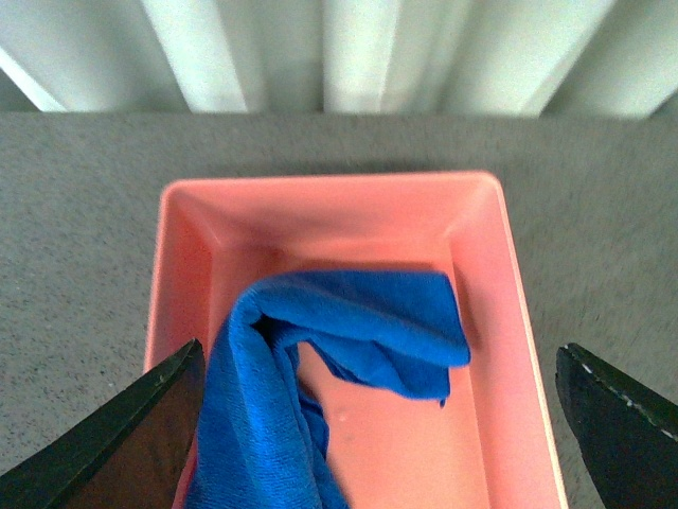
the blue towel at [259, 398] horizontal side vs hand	left
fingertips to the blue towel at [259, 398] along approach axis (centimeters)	11.3
